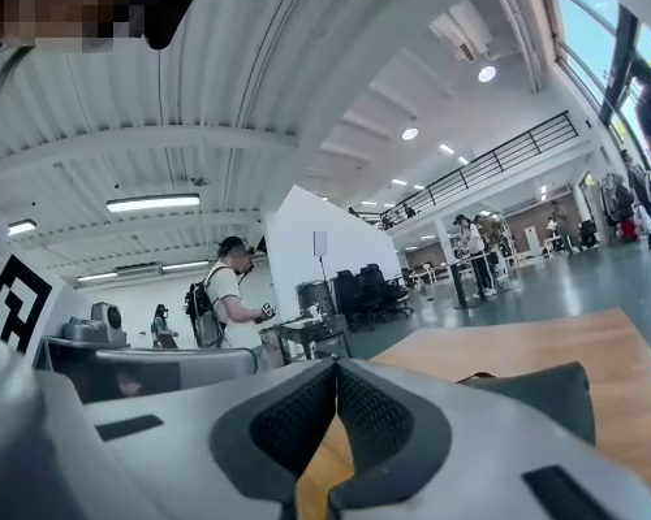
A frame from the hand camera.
How far is the surface at <293, 129> from me, looking through this camera?
6.7 feet
quick q: the surface at <488, 293> under 20 feet from the cam? Answer yes or no.
yes
Is the surface at <279, 156> less than 20 feet out from the lens? Answer yes or no.
yes
Say whether the surface at <289, 273> sits closer to the lens than the surface at <246, 146> does. Answer yes or no.
no
What is the distance between the camera and the surface at <309, 291>?
11.7 feet
quick q: the surface at <248, 115> under 13 feet from the cam? Answer yes or no.
yes
